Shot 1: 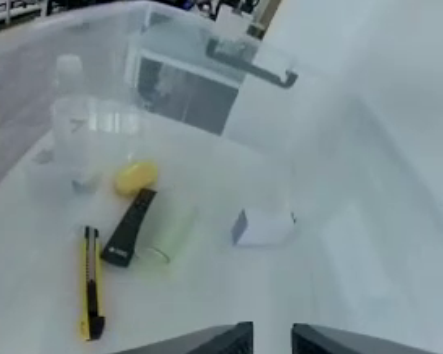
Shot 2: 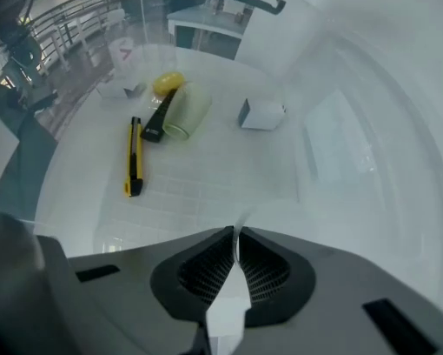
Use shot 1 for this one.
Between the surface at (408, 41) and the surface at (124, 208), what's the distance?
0.571 m

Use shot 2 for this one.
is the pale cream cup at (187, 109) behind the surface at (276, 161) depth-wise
no

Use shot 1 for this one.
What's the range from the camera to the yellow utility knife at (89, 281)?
0.303 m

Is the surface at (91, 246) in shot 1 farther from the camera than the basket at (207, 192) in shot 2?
yes

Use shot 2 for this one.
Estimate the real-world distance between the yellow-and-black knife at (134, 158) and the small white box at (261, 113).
0.278 m

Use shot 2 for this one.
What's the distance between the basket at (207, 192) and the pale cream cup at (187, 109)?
0.161 m

